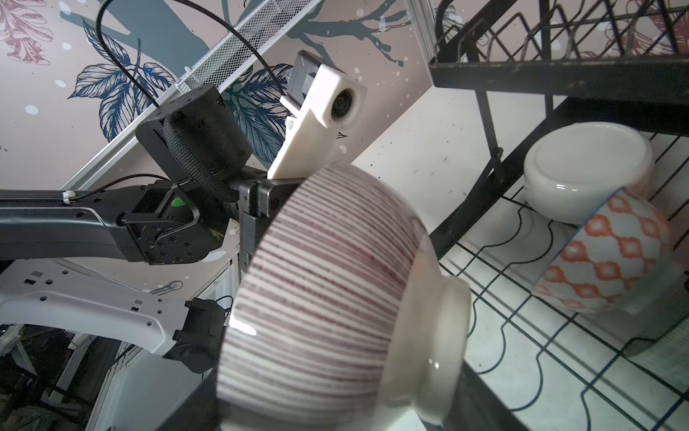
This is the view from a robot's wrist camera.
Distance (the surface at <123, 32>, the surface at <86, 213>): 16.3 in
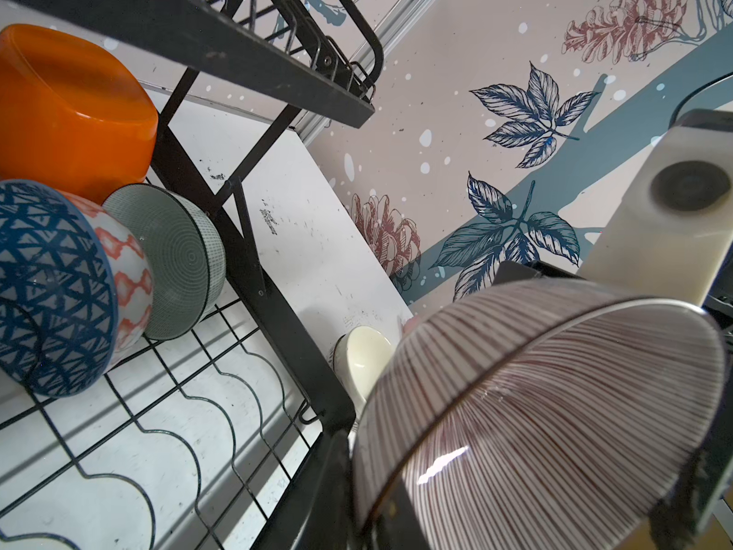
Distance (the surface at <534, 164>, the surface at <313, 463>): 25.3 in
